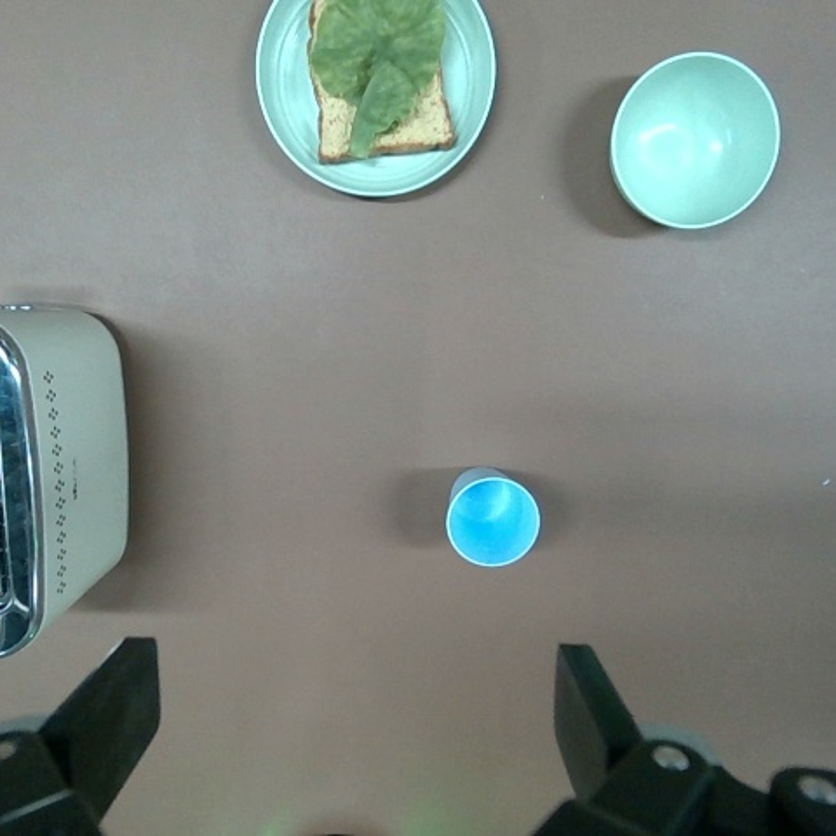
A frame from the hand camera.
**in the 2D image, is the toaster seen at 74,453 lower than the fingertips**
No.

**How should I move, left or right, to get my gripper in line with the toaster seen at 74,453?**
Left!

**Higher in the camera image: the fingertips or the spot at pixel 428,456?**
The spot at pixel 428,456.

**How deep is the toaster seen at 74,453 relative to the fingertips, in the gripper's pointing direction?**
Roughly 34.7 cm.

